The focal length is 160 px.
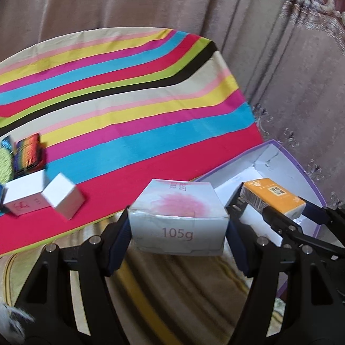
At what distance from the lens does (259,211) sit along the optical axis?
0.165 metres

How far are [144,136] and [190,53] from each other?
0.354 meters

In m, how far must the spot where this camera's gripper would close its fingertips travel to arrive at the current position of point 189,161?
0.163

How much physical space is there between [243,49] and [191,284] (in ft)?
3.118

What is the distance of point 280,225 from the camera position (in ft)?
0.389

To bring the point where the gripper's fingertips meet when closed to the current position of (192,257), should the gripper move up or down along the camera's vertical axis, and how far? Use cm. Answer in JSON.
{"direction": "down", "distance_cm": 5.1}

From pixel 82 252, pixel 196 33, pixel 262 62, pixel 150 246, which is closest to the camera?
pixel 82 252

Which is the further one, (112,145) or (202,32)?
(202,32)

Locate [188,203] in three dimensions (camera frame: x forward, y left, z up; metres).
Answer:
(0.111, -0.011, -0.021)

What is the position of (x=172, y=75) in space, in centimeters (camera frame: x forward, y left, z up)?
(46.2, 0.4, 31.2)

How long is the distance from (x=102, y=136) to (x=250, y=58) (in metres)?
0.911

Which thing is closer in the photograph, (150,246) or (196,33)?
(150,246)

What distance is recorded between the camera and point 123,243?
0.290 feet

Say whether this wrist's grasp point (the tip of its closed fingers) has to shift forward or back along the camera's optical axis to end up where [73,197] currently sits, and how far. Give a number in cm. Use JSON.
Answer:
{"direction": "forward", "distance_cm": 4.8}

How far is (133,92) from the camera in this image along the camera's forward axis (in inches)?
15.39

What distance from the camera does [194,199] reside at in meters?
0.118

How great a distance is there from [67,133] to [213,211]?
30.9cm

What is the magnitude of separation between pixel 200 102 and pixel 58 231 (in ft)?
1.420

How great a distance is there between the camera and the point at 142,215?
97 millimetres

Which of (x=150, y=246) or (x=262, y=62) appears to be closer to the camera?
(x=150, y=246)

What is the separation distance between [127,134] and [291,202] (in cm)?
28.6

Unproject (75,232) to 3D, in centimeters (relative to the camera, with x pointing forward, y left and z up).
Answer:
(16.3, 11.7, -7.2)

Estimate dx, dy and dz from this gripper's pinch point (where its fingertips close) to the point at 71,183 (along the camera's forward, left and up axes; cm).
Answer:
(4.3, 13.0, 1.6)

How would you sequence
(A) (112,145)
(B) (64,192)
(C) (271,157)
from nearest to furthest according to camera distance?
(B) (64,192) < (A) (112,145) < (C) (271,157)

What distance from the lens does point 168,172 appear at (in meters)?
0.264

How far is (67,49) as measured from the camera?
1.175 ft

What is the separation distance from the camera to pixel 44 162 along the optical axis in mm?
219
